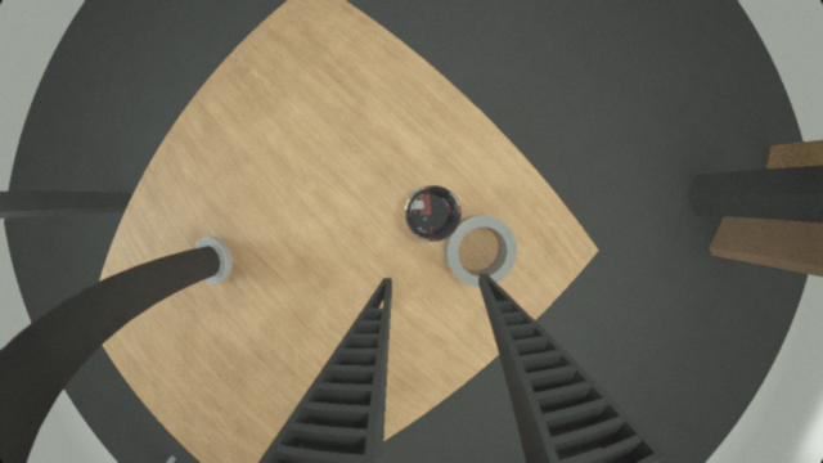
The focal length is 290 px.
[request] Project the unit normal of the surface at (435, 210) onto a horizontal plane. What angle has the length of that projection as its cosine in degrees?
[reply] roughly 90 deg
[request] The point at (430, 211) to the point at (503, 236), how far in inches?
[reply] roughly 5 inches
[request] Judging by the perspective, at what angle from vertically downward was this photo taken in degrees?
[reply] roughly 4 deg
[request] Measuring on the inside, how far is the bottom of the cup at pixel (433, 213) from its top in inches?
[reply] roughly 3 inches
